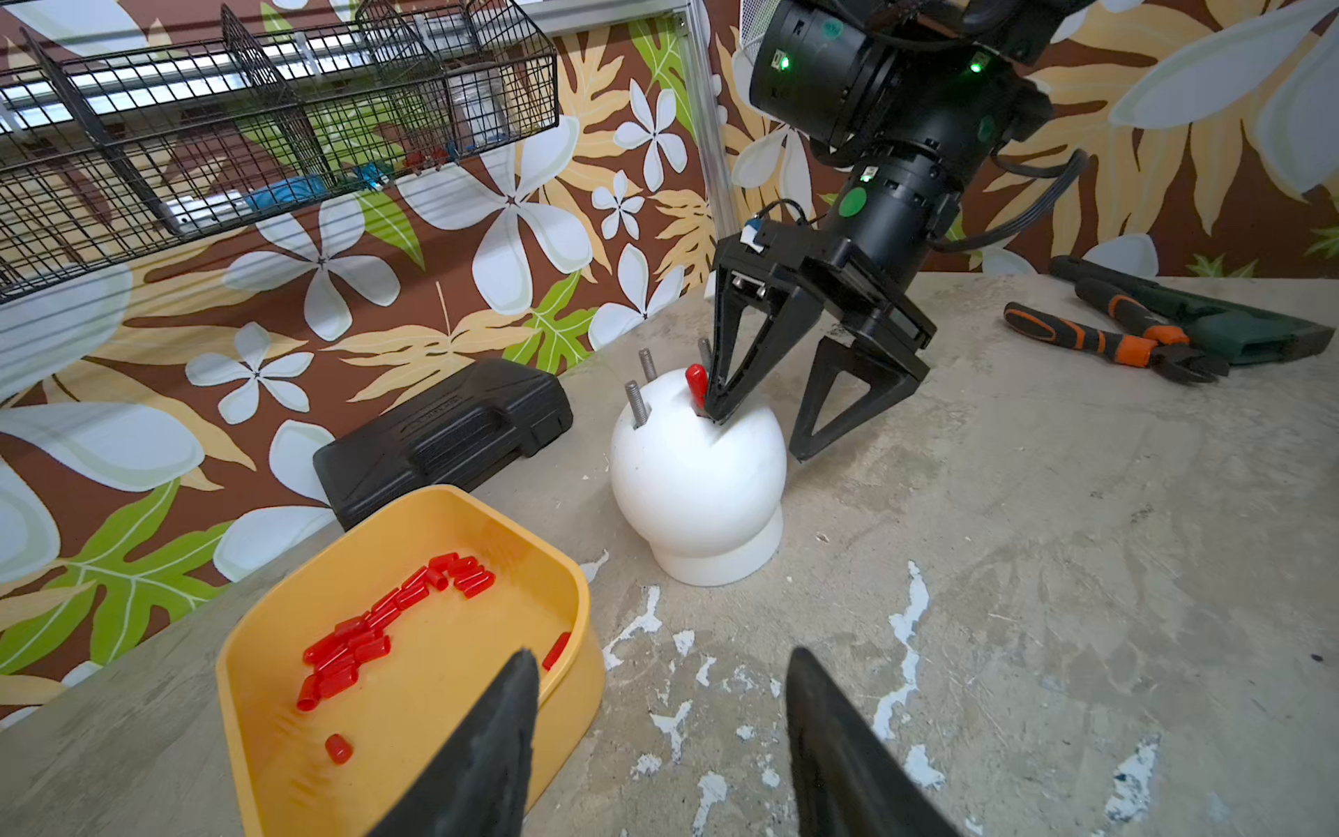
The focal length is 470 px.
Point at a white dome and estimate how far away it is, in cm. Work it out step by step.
Position in the image: (694, 492)
Opposite edges: (610, 470), (783, 485)
Apparent span = √((783 − 610)² + (485 − 470)²) = 174 px
Physical span ≈ 10.8 cm
Depth = focal length × physical span ÷ apparent span = 470 × 10.8 ÷ 174 = 29.2 cm
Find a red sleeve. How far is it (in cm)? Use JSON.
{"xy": [694, 382], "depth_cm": 27.1}
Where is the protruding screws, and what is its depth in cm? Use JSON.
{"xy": [638, 405], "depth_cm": 28.2}
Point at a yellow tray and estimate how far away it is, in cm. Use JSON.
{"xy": [464, 500], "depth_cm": 35.0}
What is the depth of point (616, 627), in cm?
30.4
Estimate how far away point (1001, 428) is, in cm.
35.1
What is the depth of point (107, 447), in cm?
42.6
